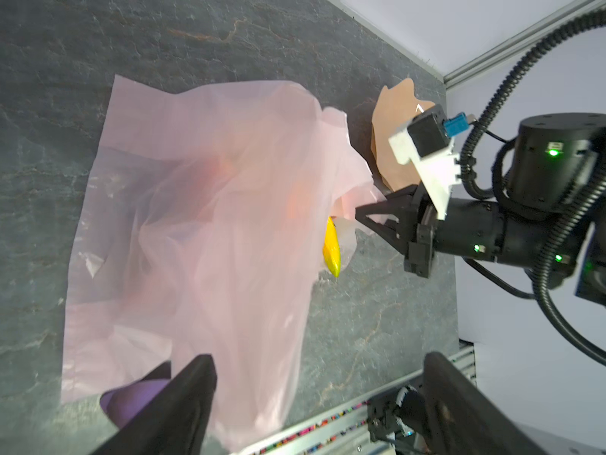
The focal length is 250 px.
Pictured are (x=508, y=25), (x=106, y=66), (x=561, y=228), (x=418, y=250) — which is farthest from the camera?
(x=508, y=25)

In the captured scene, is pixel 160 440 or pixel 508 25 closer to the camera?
pixel 160 440

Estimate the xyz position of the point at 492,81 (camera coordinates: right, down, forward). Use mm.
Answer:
(517, -372, 668)

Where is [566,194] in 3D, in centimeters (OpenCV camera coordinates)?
(20.1, -2.3, 18.5)

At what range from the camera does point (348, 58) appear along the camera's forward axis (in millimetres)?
516

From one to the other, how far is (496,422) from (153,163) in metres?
0.366

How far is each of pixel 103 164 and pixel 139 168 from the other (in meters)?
0.033

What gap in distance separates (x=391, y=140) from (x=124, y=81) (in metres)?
0.316

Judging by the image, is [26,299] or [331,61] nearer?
[26,299]

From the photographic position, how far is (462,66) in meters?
0.716

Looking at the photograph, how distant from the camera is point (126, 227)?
0.301m

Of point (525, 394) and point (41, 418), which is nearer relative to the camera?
point (41, 418)

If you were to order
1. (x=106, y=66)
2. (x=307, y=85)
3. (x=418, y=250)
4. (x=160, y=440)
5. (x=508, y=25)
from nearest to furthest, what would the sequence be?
(x=160, y=440)
(x=418, y=250)
(x=106, y=66)
(x=307, y=85)
(x=508, y=25)

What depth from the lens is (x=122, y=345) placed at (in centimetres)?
29.2

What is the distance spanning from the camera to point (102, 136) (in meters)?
0.295

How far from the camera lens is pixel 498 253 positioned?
0.231 meters

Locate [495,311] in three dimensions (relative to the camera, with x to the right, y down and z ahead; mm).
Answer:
(506, 206, 652)

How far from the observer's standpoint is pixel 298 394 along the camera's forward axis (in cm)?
40.2

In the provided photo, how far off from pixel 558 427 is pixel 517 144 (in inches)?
28.59

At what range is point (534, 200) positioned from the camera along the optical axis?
0.655 ft

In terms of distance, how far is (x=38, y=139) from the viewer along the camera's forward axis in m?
0.269

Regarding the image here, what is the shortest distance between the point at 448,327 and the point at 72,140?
2.571 ft

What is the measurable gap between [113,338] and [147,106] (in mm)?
254
